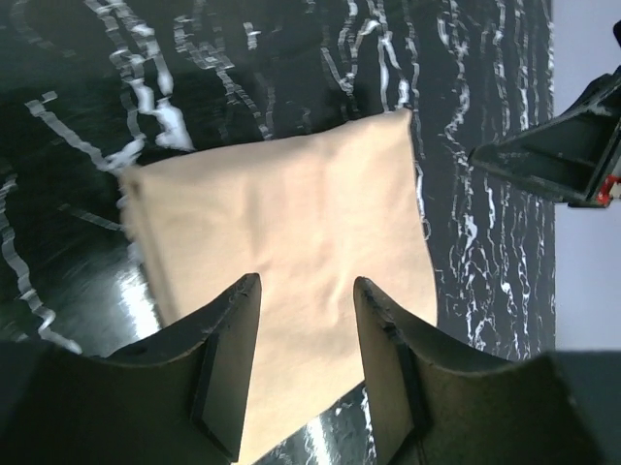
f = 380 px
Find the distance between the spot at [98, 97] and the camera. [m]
0.197 meters
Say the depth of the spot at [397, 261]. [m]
0.317 meters
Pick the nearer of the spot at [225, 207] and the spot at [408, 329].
the spot at [408, 329]
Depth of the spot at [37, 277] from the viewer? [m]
0.189 meters
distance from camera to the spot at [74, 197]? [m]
0.195 meters
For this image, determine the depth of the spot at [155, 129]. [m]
0.217 meters
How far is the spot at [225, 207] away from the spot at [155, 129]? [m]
0.060 meters
